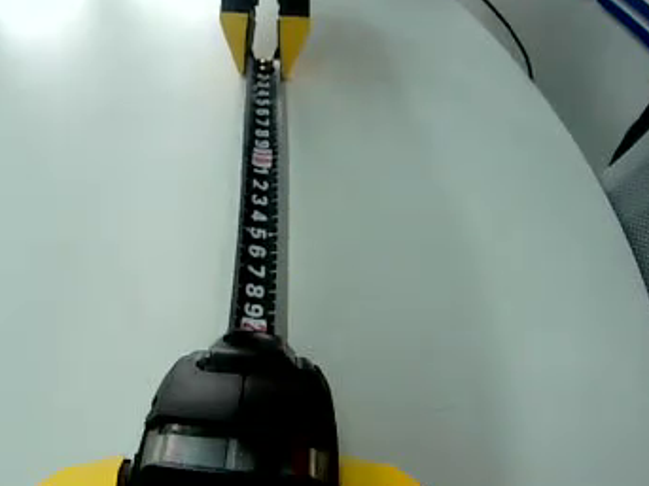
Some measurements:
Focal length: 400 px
Answer this for the image: pixel (349, 78) closer to the camera than pixel (587, 309)? (yes/no) no
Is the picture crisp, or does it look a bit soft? It looks a bit soft and blurry, with a washed-out bright patch in the top left corner.
Compute the depth of pixel (451, 241) in camera coordinates. Answer in a sentence. I'd say 8.3 in.
What's the range from the camera to the black tape measure case at (231, 479)? Answer in a sentence. It's 2.3 in away.
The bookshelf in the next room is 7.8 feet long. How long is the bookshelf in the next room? The bookshelf in the next room is 7.8 feet long.
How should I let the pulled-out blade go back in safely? Slowly, keeping fingers clear of its edges.
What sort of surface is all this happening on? It's a smooth, plain white surface with a curved edge, probably a tabletop.
What is the depth value of pixel (31, 123)? Tell me briefly. 8.9 in, roughly.
